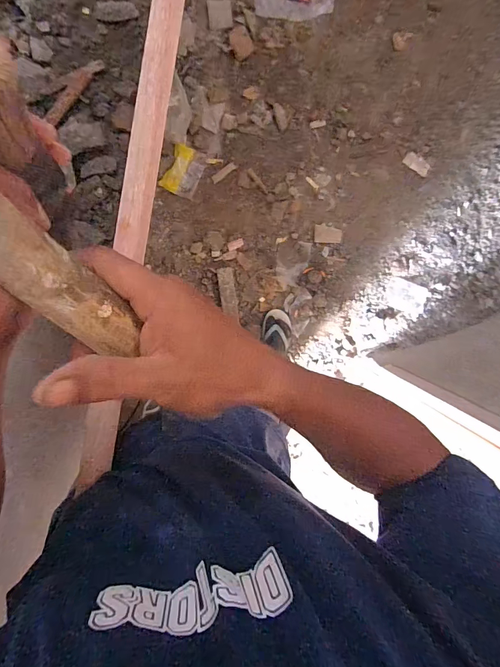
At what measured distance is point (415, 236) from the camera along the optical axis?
1218mm

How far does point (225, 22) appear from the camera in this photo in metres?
1.128

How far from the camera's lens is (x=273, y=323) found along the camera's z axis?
122.3cm

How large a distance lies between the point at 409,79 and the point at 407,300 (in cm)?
71.2

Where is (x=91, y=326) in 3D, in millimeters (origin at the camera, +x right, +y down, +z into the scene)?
(-85, -4, 196)

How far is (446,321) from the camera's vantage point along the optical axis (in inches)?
47.98

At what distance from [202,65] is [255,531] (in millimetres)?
1328

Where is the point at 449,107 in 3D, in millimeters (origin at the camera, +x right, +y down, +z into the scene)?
(654, -745, 1155)

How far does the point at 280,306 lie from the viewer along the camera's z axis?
1249 millimetres

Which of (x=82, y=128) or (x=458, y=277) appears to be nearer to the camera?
(x=82, y=128)

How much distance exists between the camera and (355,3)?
1117 millimetres

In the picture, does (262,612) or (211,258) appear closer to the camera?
(262,612)

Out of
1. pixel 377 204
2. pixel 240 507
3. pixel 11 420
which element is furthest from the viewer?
pixel 377 204

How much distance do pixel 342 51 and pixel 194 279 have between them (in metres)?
0.885

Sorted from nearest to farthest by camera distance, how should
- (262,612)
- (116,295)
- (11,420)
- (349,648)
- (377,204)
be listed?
(116,295) → (262,612) → (349,648) → (11,420) → (377,204)

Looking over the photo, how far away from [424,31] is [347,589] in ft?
4.961

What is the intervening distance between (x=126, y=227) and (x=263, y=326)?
87.3cm

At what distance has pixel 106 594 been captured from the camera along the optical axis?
0.802 ft

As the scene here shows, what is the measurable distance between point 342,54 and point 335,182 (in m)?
0.403

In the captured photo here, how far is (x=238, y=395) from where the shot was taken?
224 millimetres

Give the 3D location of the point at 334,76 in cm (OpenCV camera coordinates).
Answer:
(27.9, -85.0, 116.5)

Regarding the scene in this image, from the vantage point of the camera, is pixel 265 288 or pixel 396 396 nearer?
pixel 265 288

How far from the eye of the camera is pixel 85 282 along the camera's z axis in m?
0.185
